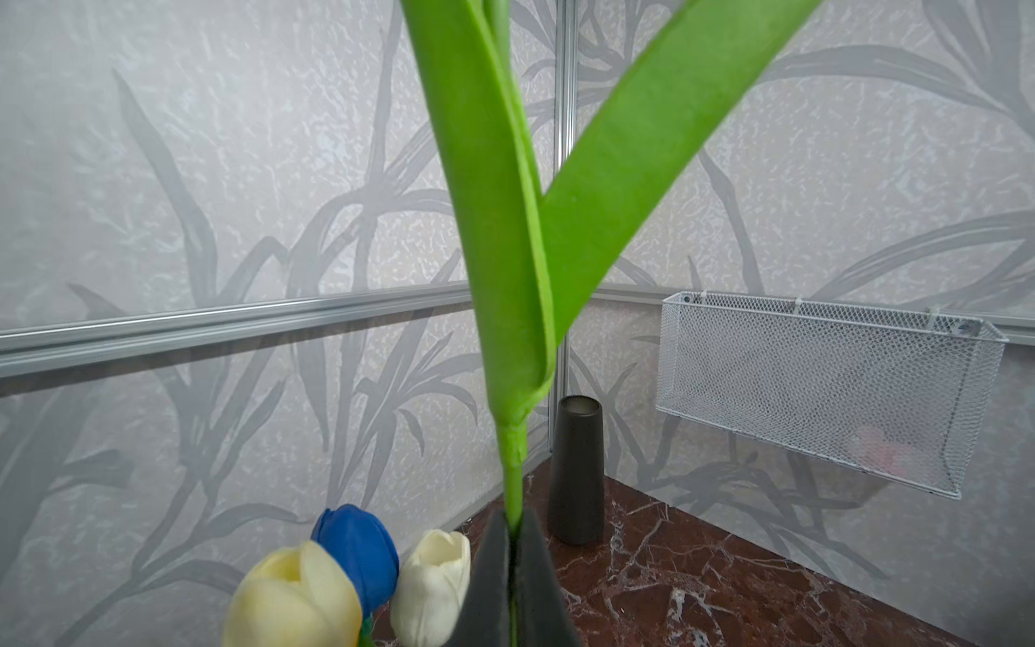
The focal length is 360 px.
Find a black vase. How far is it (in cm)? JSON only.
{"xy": [577, 466], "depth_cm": 56.5}
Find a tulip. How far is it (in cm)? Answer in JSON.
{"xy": [296, 600], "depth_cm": 10.6}
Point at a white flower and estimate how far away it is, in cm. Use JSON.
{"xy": [436, 569], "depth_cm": 15.1}
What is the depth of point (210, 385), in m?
0.384
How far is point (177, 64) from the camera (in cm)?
33.5
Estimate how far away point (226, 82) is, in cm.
36.2
